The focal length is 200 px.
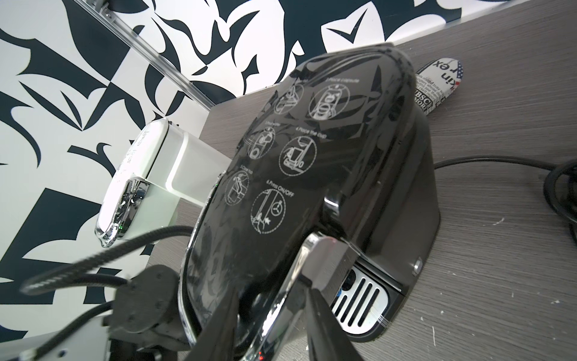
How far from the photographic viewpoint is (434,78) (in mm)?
261

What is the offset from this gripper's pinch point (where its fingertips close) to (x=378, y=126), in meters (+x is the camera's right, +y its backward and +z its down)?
(0.048, -0.004, -0.076)

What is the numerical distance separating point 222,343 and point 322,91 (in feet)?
0.431

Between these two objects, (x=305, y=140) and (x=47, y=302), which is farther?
(x=47, y=302)

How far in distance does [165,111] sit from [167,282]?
70.5 cm

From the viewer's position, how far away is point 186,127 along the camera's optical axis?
782 mm

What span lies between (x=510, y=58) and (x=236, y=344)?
1.326 feet

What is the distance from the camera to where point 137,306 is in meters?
0.178

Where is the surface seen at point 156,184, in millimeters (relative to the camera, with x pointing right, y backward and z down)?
(-186, -307, 3)

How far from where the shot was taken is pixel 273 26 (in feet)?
1.607

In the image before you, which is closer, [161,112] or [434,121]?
[434,121]

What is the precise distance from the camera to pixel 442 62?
10.22 inches

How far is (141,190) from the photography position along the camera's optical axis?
0.299m

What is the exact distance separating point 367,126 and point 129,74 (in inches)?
32.25

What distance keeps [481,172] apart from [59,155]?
0.891 meters

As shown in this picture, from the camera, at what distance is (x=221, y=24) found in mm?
523

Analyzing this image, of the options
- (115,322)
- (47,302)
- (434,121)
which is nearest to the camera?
(115,322)

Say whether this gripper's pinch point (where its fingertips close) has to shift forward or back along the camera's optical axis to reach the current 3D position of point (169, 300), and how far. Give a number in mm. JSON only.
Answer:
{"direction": "forward", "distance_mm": 83}

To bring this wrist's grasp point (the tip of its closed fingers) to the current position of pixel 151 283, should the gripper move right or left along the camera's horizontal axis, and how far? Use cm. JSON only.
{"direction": "left", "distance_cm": 11.9}

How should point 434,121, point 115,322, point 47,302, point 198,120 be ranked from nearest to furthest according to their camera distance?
1. point 115,322
2. point 434,121
3. point 47,302
4. point 198,120

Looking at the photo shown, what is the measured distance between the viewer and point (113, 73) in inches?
24.51

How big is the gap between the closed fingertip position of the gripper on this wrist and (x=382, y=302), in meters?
0.194

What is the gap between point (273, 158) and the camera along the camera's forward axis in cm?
12.6

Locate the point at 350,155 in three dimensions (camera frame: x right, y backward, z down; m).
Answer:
(0.034, -0.097, -0.012)

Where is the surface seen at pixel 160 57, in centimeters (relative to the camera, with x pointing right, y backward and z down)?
(-40.8, -69.6, -40.0)

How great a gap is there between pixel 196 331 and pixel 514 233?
0.960 feet

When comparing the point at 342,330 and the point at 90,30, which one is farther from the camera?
the point at 90,30
